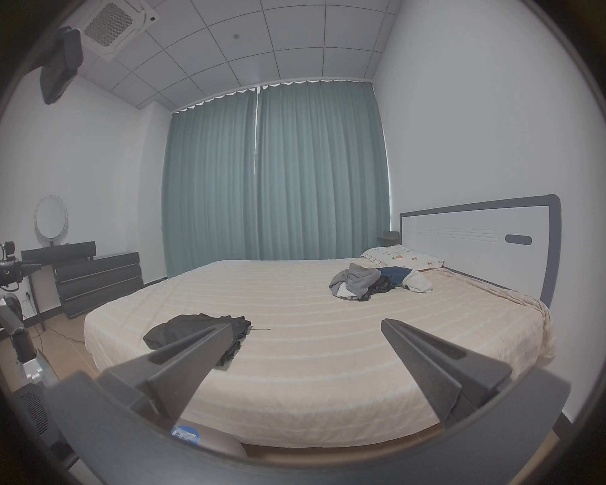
**If I'm looking through this camera, how far away is the point at x=292, y=171, in m? Return JSON.**
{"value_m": 1.91}

**If I'm looking through this camera, how far away is the point at x=305, y=243, in m? Return JSON.**
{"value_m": 1.98}

**If I'm looking through this camera, how far away is the point at x=212, y=274, in m? Return JSON.**
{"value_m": 1.16}

**If I'm looking through this camera, how far away is the point at x=215, y=316, in m? Return JSON.**
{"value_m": 0.56}

**If I'm looking through this camera, how far away is the point at x=227, y=107, in m? Return JSON.**
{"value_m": 1.87}

**If I'm looking through this camera, how far away is the point at x=180, y=129, in m? Return JSON.**
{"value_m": 1.95}

